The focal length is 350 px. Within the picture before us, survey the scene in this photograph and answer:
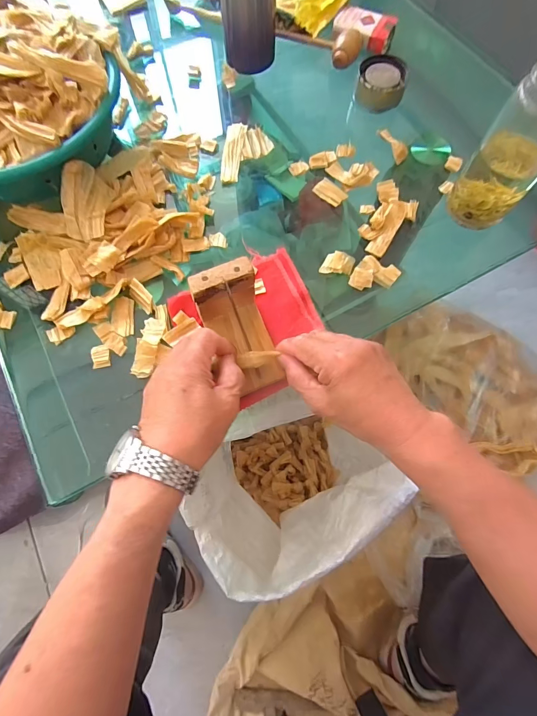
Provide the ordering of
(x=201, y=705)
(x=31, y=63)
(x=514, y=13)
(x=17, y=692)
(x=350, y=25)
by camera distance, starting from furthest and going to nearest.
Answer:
(x=514, y=13) > (x=201, y=705) > (x=350, y=25) > (x=31, y=63) > (x=17, y=692)

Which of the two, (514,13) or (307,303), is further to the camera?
(514,13)

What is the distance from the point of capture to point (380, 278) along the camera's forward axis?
40.5 cm

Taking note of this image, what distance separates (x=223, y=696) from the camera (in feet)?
1.963

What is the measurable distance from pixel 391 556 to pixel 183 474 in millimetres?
594

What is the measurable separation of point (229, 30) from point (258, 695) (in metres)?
1.061

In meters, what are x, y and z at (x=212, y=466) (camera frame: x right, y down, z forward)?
(-0.080, 0.154, 0.485)

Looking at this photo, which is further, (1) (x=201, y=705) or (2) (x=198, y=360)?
(1) (x=201, y=705)

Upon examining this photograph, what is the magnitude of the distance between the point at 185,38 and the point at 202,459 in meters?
0.776

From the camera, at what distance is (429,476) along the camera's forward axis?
0.891 feet

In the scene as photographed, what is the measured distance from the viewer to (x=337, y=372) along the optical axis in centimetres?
28.3

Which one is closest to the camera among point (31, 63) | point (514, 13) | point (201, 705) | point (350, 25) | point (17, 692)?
point (17, 692)

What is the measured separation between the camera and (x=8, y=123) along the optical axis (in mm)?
362

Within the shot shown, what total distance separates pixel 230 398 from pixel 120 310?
0.196 meters

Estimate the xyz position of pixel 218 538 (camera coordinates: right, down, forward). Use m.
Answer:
(-0.069, 0.249, 0.470)

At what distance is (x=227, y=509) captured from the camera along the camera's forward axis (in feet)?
1.637

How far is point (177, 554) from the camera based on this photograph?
0.615 metres

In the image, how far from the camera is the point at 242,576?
452 mm

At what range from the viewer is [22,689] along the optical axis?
0.605 feet

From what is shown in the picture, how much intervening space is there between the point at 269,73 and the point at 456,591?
3.772 feet

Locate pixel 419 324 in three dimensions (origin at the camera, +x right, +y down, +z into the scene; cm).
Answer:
(32.8, -7.1, 77.3)

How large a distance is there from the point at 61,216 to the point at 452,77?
0.736 metres

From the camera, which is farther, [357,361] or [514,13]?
[514,13]
